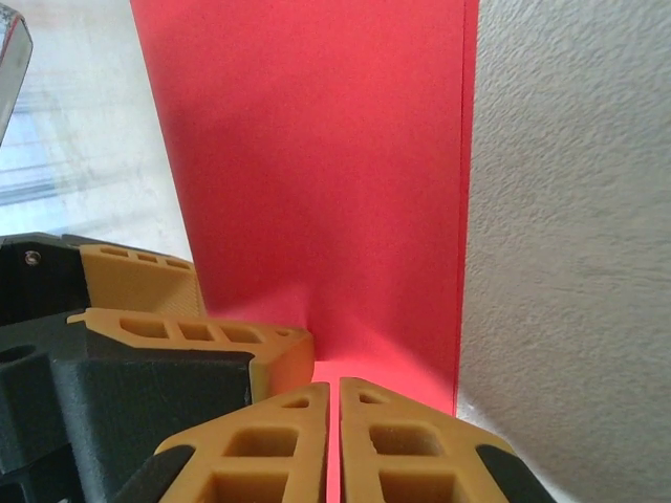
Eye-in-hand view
**Can you tell how far the surface at [45, 143] is from the camera?**
Approximately 0.492 meters.

**Is the camera closer to the surface at [120, 452] than to the paper near [315, 178]? Answer yes or no.**
Yes.

**Range to the surface at [290, 231]?**
Approximately 0.116 meters.

**I'm trying to tell which is farther from the camera, the surface at [388, 350] or the surface at [432, 44].**
The surface at [388, 350].

**Give the 3D distance separating the paper near [315, 178] and the surface at [348, 118].**
Approximately 0.019 meters.

**What's the distance from my viewpoint to the surface at [182, 417]?**
Approximately 0.081 meters.

**distance the surface at [290, 231] and the surface at [432, 44]**
Approximately 0.061 meters.

